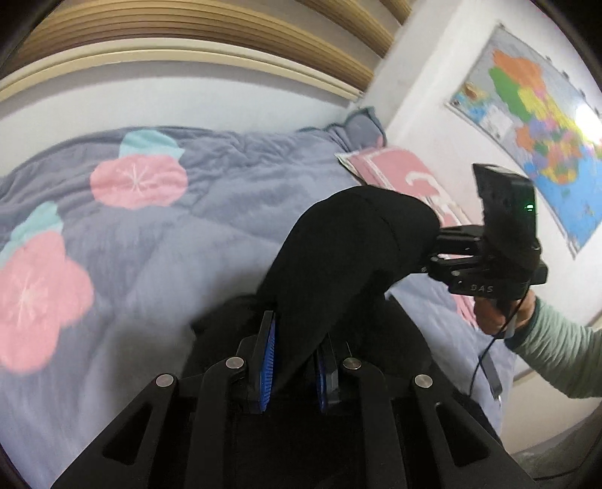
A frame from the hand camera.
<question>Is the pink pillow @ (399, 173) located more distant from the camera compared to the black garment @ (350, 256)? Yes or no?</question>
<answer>Yes</answer>
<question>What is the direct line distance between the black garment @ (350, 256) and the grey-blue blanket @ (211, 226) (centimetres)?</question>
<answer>33</answer>
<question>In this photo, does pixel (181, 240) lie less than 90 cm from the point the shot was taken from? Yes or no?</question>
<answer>Yes</answer>
